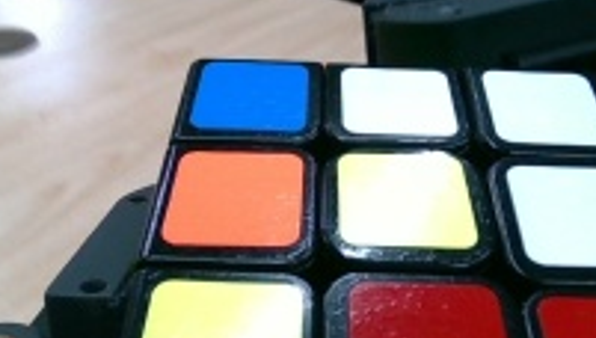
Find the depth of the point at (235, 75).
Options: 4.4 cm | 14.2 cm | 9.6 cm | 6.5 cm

9.6 cm

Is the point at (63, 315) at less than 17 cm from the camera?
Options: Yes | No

Yes

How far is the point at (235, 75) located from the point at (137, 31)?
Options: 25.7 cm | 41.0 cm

41.0 cm

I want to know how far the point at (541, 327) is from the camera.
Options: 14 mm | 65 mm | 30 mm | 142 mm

65 mm

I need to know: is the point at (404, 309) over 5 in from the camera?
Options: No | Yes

No

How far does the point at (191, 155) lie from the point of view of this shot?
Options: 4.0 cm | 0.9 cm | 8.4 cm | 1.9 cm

8.4 cm

